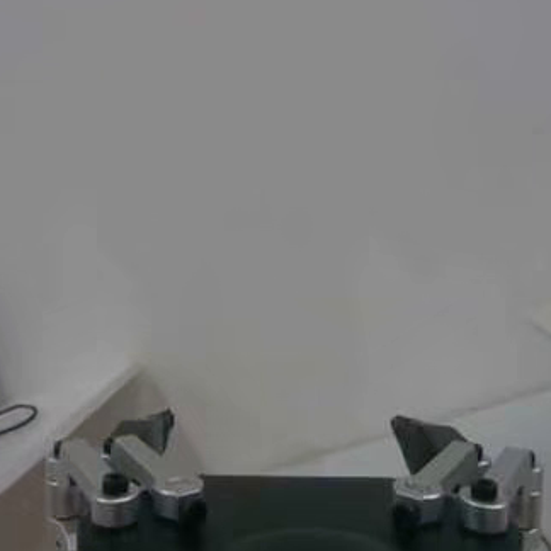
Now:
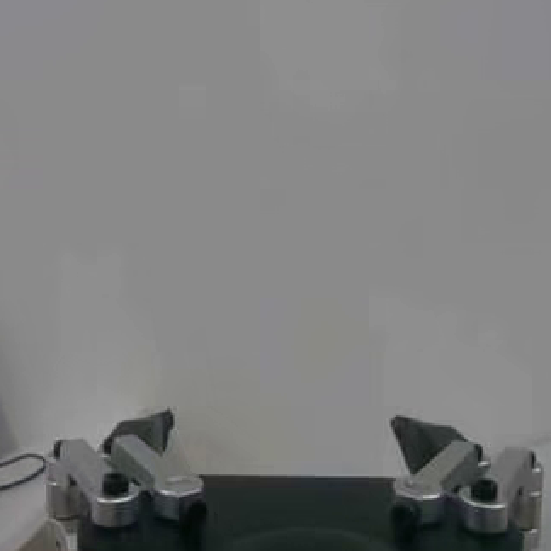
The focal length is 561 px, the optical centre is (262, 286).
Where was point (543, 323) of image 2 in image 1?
[523, 280]
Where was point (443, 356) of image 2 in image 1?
[425, 312]
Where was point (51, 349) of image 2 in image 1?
[42, 304]
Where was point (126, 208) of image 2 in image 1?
[115, 164]
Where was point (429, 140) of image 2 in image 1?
[416, 97]
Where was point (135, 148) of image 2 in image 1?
[123, 103]
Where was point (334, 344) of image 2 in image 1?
[319, 300]
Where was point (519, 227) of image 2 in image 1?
[503, 184]
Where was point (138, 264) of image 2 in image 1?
[127, 220]
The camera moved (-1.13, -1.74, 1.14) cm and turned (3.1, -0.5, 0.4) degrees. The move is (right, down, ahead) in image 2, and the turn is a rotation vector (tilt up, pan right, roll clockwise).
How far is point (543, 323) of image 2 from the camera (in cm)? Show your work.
Same point in image 1: (523, 280)
Lens distortion: small
With the camera's turn undone = (523, 280) rotated by (-3.1, 0.5, -0.4) degrees = (529, 309)
Shift in x = 529 − 543 = -14 px
Pixels from centre = 529 − 262 = 267 px
Depth = (focal length × move right − pixels from centre × move ahead) ÷ shift = (561 × (-1.13) − 267 × 1.14) ÷ (-14) = (-633.93 − 304.38) ÷ (-14) = -938.31 ÷ (-14) = 67.0 cm
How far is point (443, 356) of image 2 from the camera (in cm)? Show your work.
Same point in image 1: (425, 312)
Lens distortion: small
With the camera's turn undone = (425, 312) rotated by (-3.1, 0.5, -0.4) degrees = (431, 341)
Shift in y = 341 − 356 = -15 px
Pixels from centre = 341 − 286 = 55 px
Depth = (focal length × move down − pixels from centre × move ahead) ÷ shift = (561 × (-1.74) − 55 × 1.14) ÷ (-15) = (-976.14 − 62.7) ÷ (-15) = -1038.84 ÷ (-15) = 69.3 cm
